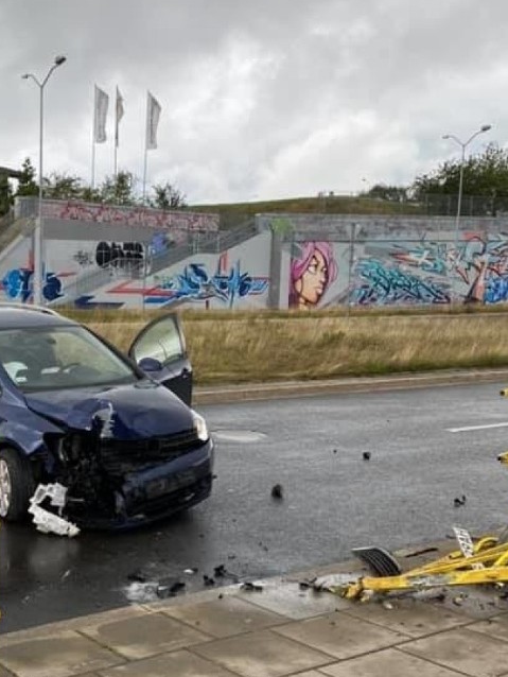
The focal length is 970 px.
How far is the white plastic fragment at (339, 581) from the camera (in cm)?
594.5
